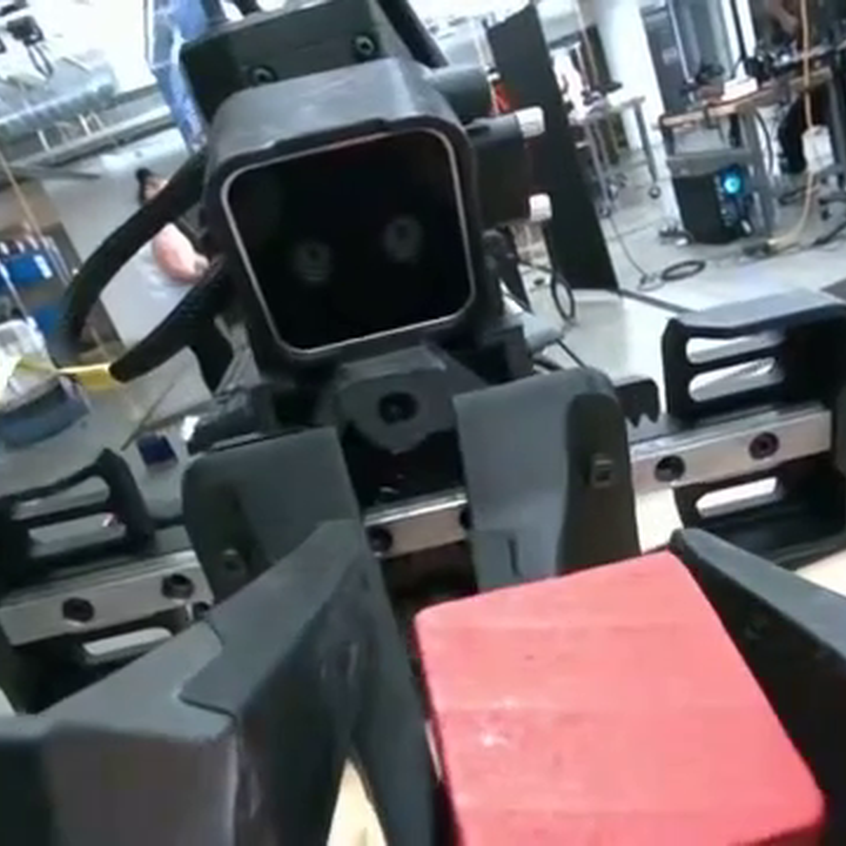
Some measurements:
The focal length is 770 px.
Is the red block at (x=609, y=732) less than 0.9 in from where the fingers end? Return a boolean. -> False
